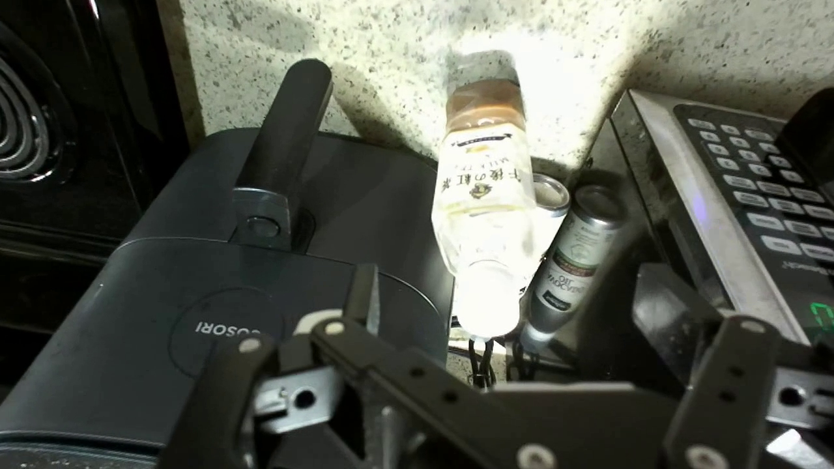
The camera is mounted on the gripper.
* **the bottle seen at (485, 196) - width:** 6cm
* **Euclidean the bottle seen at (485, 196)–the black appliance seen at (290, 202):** 11cm
